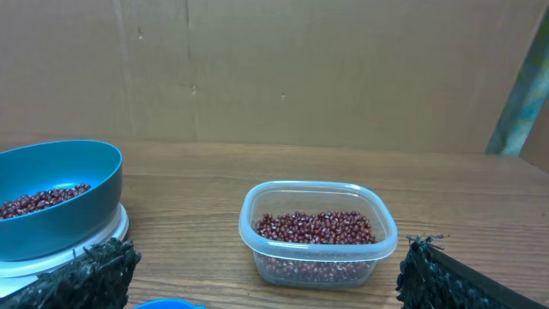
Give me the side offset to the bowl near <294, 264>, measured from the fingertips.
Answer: Probably 2.1cm to the right.
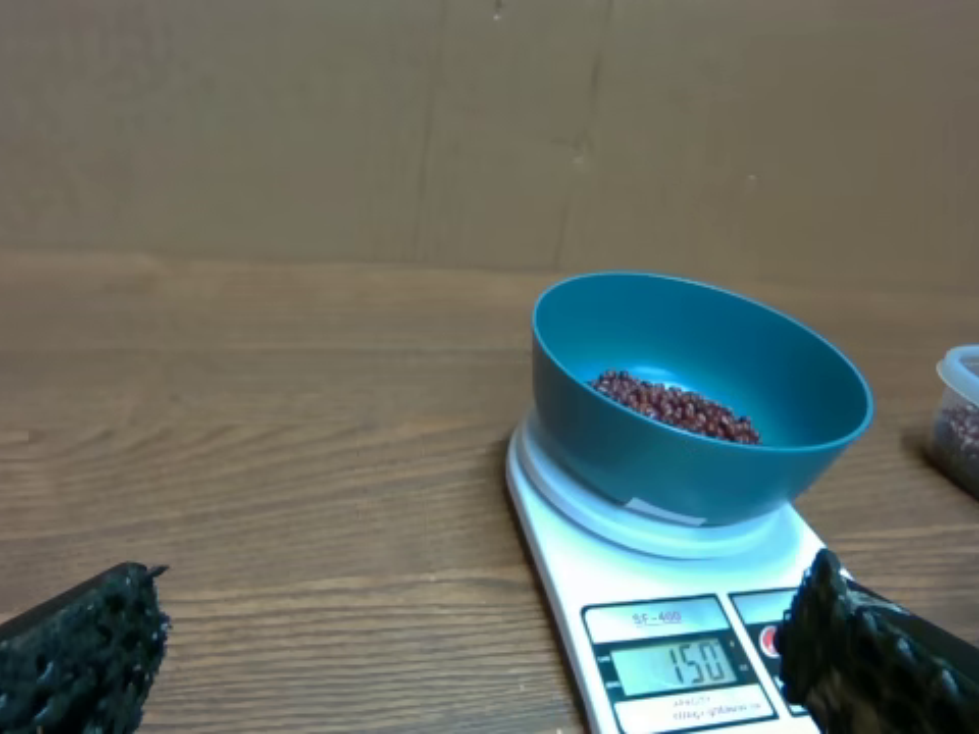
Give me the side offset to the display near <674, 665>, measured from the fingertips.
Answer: Probably 7.6cm to the right.
